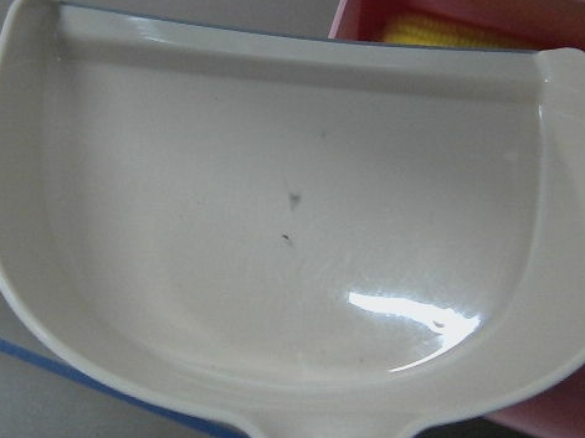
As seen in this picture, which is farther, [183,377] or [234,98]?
[234,98]

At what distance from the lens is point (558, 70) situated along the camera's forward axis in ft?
0.752

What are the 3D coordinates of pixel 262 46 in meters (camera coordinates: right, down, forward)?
(-0.012, -0.068, 0.225)

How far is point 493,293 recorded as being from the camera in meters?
0.212

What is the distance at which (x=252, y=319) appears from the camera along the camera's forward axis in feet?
0.677

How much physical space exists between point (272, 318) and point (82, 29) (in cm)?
13.6

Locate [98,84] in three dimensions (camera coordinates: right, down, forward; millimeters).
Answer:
(-77, -53, 229)

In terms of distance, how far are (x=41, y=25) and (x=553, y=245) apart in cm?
21.2

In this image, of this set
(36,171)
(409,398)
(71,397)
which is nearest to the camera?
(409,398)

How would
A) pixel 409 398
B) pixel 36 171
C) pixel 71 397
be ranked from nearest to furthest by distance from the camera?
pixel 409 398 → pixel 36 171 → pixel 71 397

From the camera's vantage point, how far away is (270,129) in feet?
0.744

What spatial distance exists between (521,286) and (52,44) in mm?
203

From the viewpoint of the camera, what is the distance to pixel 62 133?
22.4 centimetres

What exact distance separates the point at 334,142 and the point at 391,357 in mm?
84

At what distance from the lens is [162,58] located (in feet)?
0.751

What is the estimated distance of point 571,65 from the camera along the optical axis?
0.742 ft

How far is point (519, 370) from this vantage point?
0.173 m

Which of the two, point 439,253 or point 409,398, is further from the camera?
point 439,253

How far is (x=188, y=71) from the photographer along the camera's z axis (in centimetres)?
23.0

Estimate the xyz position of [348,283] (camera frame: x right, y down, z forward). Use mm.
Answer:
(20, 24, 212)

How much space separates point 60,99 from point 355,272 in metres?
0.134

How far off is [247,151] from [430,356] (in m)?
0.101
